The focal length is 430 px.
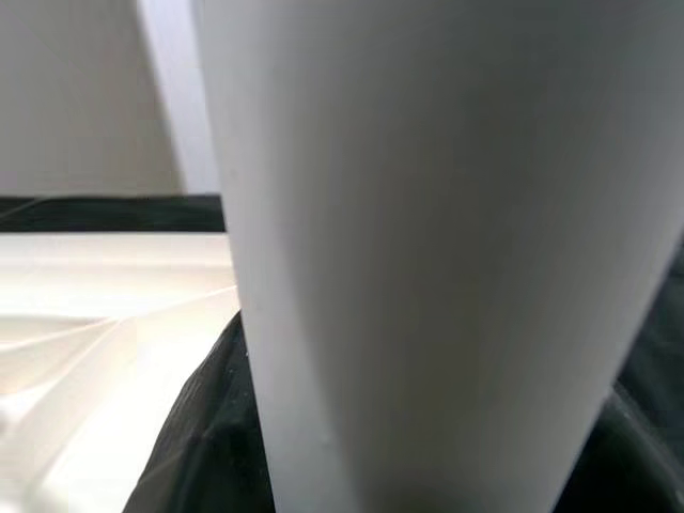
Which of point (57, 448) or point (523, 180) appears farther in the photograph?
point (57, 448)

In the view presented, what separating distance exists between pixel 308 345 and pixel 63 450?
21.7 cm

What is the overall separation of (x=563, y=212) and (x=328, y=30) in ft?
0.10

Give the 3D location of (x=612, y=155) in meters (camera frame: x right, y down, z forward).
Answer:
(0.027, -0.010, 0.042)

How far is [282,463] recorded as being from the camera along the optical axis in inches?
2.44

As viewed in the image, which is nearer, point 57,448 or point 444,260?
point 444,260

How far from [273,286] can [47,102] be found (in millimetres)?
981

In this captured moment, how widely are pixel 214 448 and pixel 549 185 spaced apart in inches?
2.02

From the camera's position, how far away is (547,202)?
4.3 cm

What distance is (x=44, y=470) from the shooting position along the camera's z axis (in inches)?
7.77

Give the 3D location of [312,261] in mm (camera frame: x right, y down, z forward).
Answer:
(-3, 1, 48)

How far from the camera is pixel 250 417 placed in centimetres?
6.1

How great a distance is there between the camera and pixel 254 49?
0.04 meters

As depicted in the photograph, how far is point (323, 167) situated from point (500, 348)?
0.096 feet

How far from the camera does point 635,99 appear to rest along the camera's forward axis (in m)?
0.04

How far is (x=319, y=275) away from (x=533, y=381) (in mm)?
30

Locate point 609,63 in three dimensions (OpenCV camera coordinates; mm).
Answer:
(24, -17, 38)

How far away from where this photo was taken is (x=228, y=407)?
6.0 centimetres

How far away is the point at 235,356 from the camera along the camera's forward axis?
0.07 m

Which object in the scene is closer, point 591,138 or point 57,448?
point 591,138

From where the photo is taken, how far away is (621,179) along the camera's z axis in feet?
0.14
